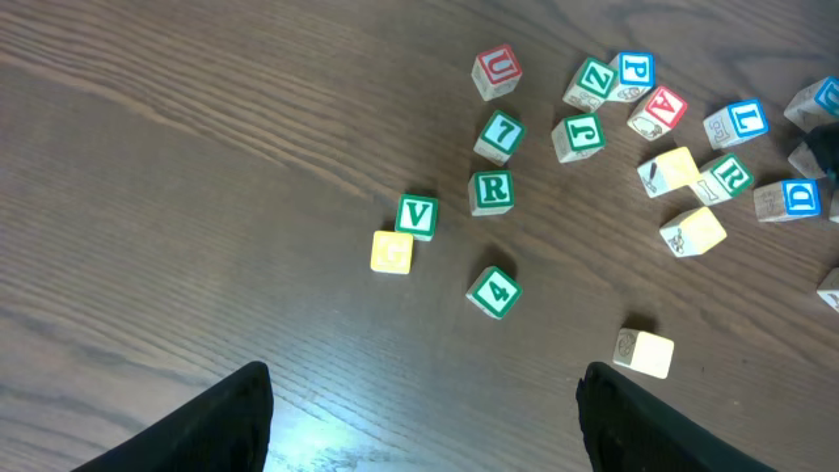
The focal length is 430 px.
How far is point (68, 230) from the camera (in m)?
0.349
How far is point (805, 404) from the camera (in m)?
0.358
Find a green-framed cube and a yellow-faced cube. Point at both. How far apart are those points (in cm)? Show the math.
Green-framed cube: at (493, 294), depth ≈ 32.9 cm
Yellow-faced cube: at (391, 243), depth ≈ 33.0 cm
Offset across the image ≈ 8.8 cm
Depth offset = 33.0 − 32.9 = 0.1 cm
Total distance = √(offset across the image² + depth offset²) = √(8.8² + 0.1²) = 8.8 cm
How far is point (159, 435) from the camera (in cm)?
6.3
